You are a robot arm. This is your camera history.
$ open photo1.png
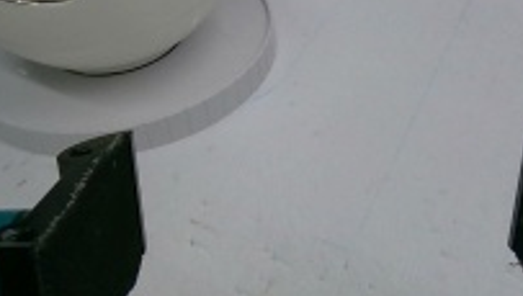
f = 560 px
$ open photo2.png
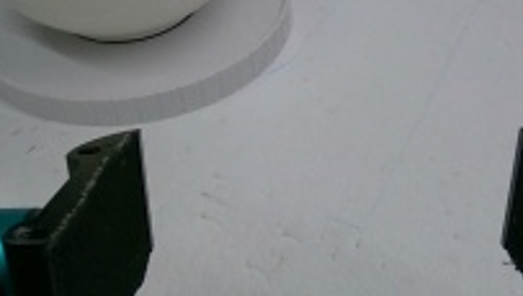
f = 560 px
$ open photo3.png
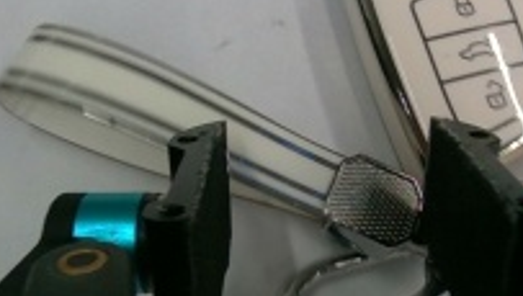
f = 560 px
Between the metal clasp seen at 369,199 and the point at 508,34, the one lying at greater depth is the point at 508,34.
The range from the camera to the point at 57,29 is 5 inches.
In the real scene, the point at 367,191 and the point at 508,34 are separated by 2 inches, point to point.
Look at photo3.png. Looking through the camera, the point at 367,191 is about 4 inches away.
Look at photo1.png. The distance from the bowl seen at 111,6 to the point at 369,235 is 5 inches.
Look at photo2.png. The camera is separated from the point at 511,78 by 11 inches.
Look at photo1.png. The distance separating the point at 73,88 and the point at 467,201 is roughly 8 inches.
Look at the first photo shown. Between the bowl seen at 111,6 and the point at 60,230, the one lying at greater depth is the bowl seen at 111,6.
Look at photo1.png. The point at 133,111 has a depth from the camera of 10 inches.
